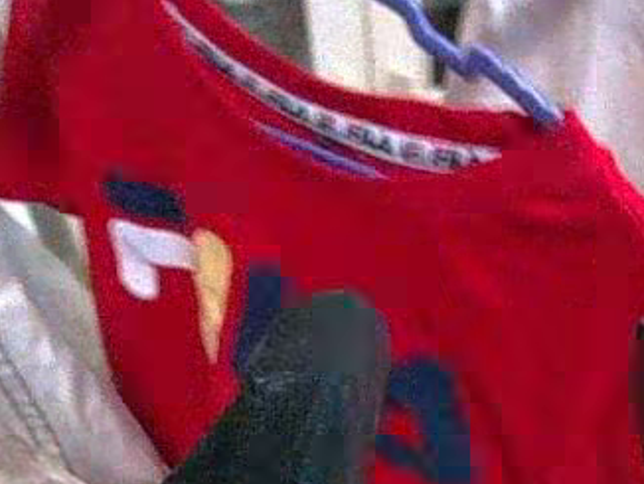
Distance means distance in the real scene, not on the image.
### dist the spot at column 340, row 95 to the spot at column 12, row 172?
247 millimetres

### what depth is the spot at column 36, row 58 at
410 millimetres

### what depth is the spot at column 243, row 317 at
376 millimetres

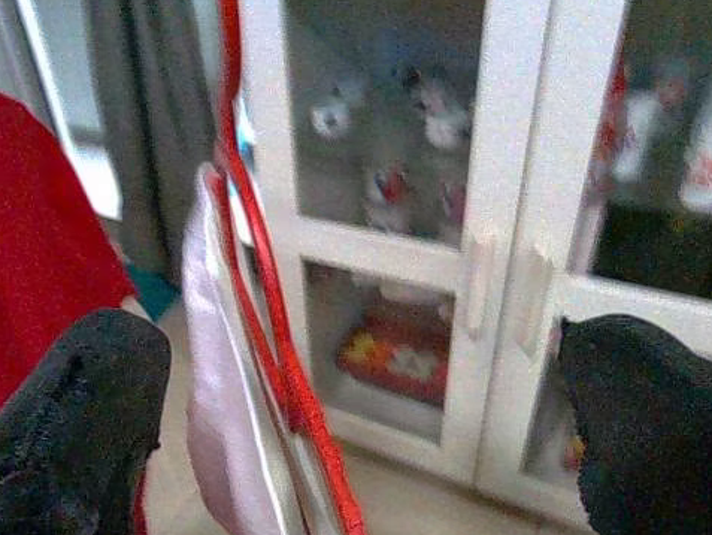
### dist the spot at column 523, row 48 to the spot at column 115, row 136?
861 millimetres

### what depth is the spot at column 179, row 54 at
1097 millimetres

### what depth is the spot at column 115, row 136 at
1198 millimetres

